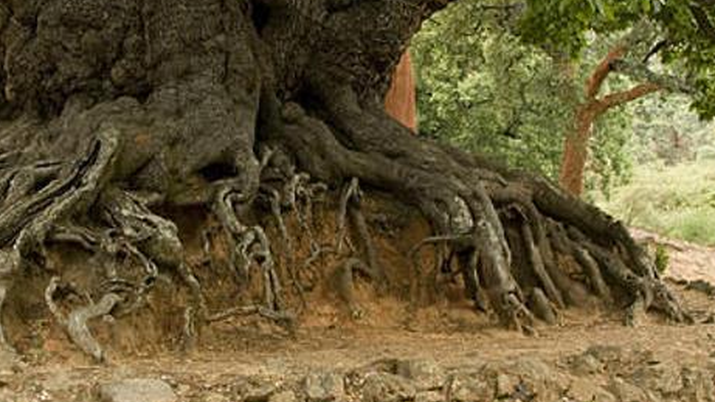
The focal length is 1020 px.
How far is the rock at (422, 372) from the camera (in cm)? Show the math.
Endpoints: (395, 372), (442, 372)
Real size ≈ 20.2 cm
Size in pixels = 442 − 395 = 47 px
Distance from the camera = focal length × real size / size in pixels = 1020 × 20.2 / 47 = 438.4 cm
